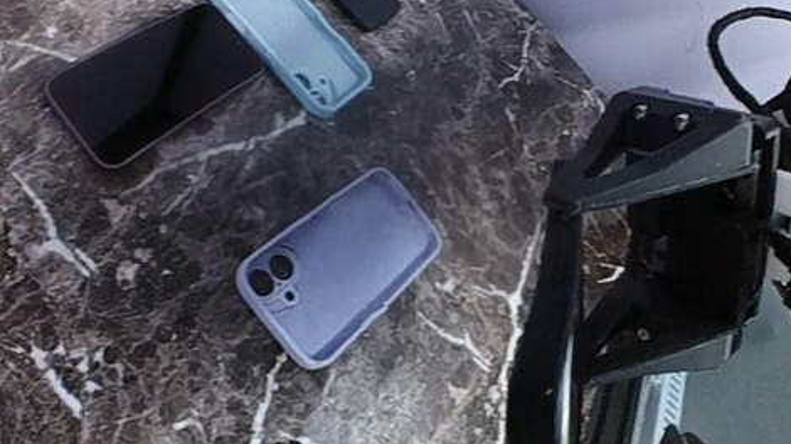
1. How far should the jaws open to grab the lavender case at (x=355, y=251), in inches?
3.1 in wide.
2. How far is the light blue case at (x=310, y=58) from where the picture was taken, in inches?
About 16.8 in.
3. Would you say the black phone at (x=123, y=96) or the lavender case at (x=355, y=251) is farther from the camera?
The lavender case, I'd say.
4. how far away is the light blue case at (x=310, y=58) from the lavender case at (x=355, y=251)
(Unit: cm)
I get 15.7 cm.
